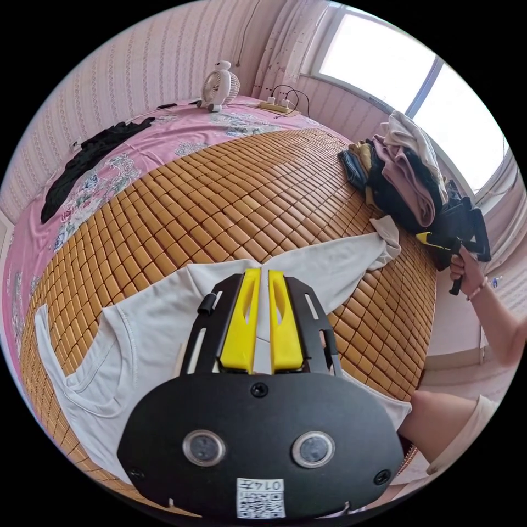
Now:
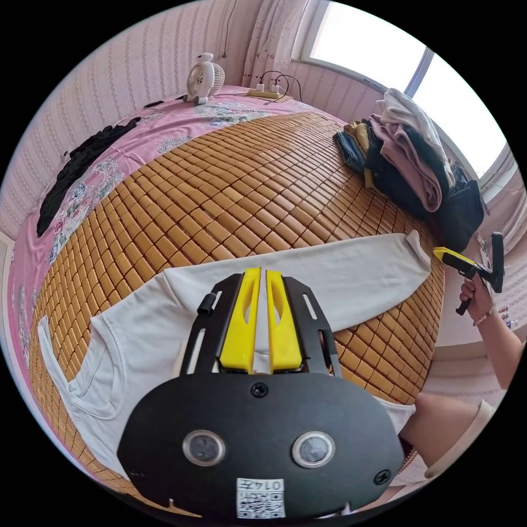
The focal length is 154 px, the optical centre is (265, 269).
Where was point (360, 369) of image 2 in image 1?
[361, 363]
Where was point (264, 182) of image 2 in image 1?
[278, 194]
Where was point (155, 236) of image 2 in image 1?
[177, 234]
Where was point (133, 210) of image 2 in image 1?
[153, 207]
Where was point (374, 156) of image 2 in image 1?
[375, 175]
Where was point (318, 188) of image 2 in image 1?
[325, 202]
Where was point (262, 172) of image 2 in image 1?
[276, 184]
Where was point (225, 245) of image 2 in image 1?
[245, 247]
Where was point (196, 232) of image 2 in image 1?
[218, 233]
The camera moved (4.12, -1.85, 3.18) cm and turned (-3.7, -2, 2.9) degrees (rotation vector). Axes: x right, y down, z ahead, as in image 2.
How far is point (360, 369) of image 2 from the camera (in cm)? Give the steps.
Same point in image 1: (361, 363)
Lens distortion: too large to triangulate
Depth by eye ≈ 23.2 cm
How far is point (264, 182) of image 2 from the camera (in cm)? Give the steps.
Same point in image 1: (278, 194)
Lens distortion: too large to triangulate
Depth by eye ≈ 34.3 cm
